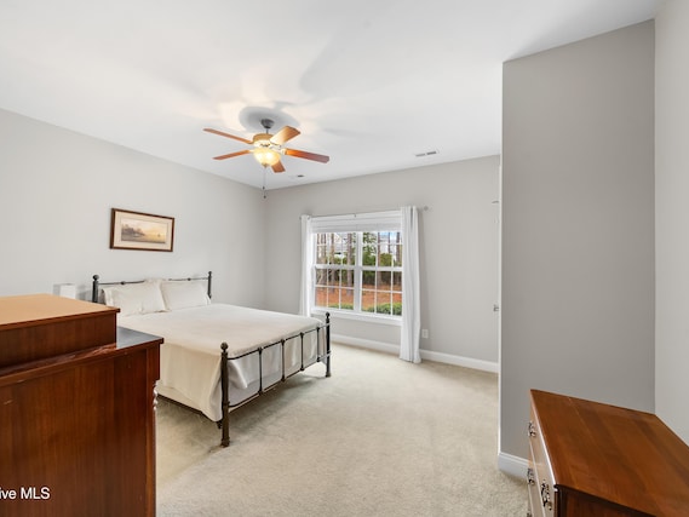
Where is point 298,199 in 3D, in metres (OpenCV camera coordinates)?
(-0.83, -1.05, 5.37)

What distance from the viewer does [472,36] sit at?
1.89 meters

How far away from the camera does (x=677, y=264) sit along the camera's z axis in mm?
1560

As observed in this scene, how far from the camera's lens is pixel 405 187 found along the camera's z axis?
4474mm

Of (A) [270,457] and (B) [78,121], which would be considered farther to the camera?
(B) [78,121]

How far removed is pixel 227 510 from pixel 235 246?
4001 mm

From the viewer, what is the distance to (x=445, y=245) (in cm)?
420

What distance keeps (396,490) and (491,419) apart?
1.30 metres

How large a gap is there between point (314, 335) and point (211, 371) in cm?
133

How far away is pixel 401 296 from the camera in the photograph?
4.57 metres

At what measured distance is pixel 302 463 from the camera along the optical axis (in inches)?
81.8

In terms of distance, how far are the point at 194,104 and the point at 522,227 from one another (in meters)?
2.74

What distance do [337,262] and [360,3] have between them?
3.83 metres

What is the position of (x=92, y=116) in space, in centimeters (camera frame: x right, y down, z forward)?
(-243, -136, 281)

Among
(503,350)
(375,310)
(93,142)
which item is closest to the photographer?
(503,350)

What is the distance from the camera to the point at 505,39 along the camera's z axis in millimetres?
1923

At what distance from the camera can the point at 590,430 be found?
48.8 inches

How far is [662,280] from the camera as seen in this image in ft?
5.54

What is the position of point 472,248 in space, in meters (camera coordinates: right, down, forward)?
(1.62, -0.12, 4.02)

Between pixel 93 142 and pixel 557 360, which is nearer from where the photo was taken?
pixel 557 360

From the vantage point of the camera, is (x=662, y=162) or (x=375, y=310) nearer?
(x=662, y=162)

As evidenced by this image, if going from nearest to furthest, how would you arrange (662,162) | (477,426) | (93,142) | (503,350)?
(662,162)
(503,350)
(477,426)
(93,142)

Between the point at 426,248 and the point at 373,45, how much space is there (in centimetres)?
284
